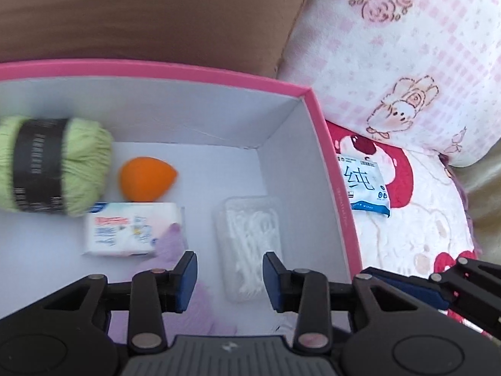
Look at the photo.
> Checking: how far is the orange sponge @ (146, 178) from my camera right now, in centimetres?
Roughly 23 cm.
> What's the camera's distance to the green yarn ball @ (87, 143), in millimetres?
Roughly 185 mm.
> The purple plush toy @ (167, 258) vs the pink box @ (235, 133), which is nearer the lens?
The purple plush toy.
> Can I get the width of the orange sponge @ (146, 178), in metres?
Roughly 0.05 m.
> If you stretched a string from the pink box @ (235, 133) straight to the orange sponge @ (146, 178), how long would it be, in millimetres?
Roughly 100 mm.
